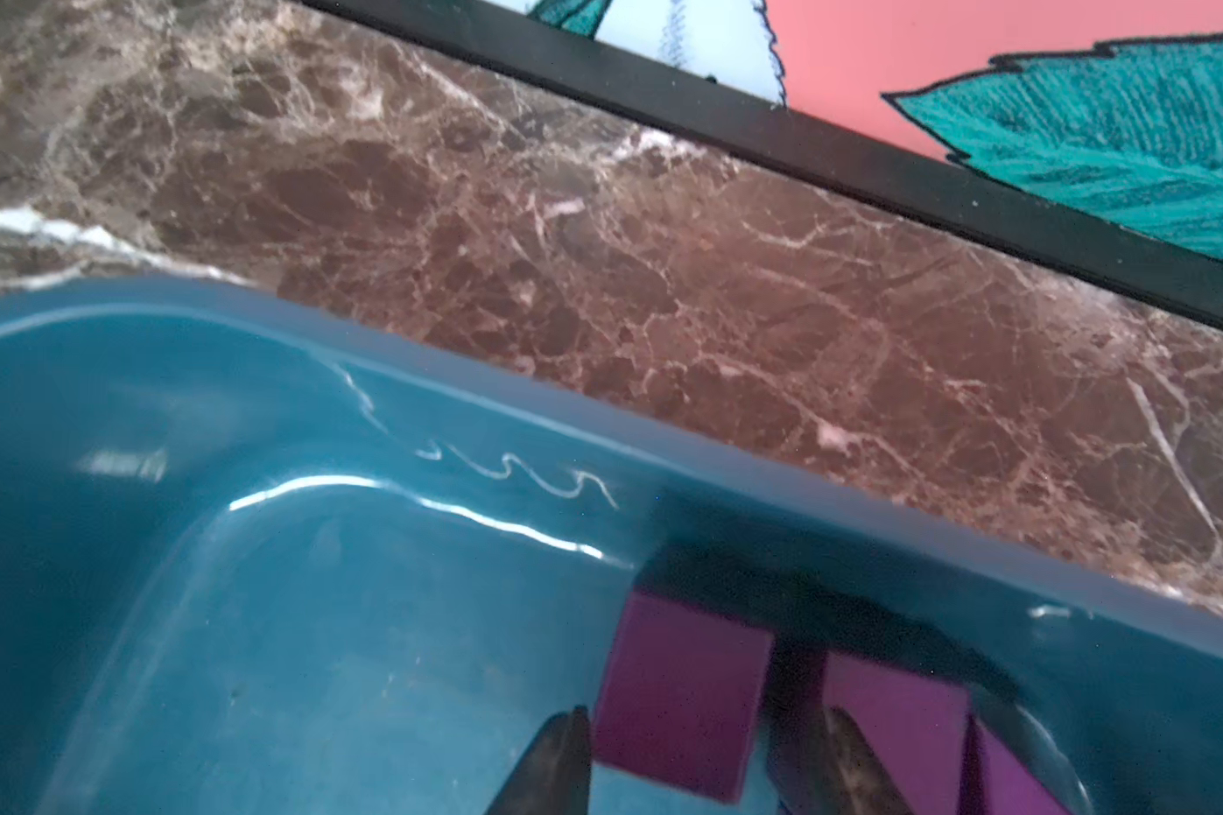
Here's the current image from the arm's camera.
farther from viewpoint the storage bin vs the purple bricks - The storage bin
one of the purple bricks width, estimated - 1.1 in
